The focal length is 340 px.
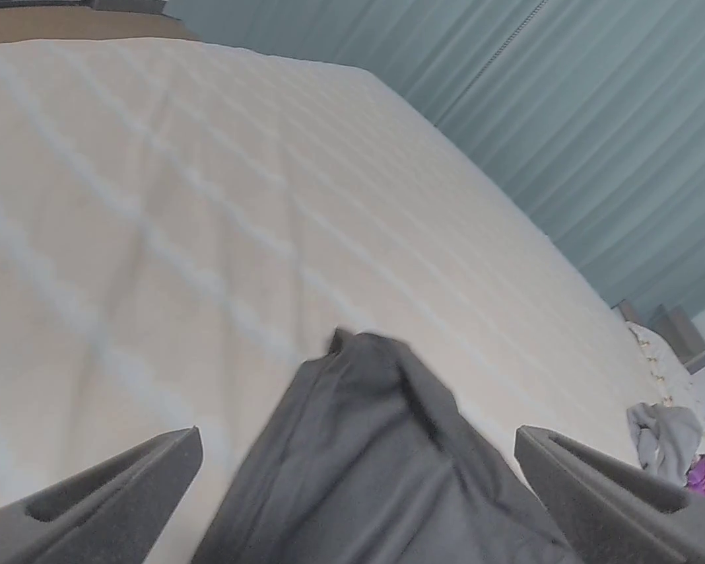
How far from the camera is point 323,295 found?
0.279 metres

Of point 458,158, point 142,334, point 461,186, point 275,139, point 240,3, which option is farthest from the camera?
point 240,3

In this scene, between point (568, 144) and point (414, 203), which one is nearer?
point (414, 203)

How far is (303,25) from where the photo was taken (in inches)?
53.25

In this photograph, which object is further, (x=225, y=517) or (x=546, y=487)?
(x=225, y=517)

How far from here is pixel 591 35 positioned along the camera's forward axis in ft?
3.193

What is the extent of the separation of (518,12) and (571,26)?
0.218m

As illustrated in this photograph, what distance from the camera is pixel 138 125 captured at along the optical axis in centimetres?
26.7

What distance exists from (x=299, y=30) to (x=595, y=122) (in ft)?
4.533

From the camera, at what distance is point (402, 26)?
4.005ft

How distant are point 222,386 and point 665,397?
1.385 metres

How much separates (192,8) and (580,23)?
1.960 meters

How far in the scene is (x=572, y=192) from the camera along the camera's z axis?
4.320 ft

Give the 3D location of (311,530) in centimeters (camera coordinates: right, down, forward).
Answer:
(-2.2, 13.0, 15.6)

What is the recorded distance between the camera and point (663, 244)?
1.270m

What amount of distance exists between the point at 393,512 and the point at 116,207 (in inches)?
10.70

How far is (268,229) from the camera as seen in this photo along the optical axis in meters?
0.290

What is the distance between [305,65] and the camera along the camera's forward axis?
2.319 feet

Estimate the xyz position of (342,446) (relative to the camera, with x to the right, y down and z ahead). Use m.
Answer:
(-0.006, 0.100, 0.197)

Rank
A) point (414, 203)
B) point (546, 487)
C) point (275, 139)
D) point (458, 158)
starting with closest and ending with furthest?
point (546, 487), point (275, 139), point (414, 203), point (458, 158)

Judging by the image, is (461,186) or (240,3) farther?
(240,3)

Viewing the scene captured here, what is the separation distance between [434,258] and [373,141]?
11.50 inches

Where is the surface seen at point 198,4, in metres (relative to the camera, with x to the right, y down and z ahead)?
(-0.870, -1.537, 1.472)
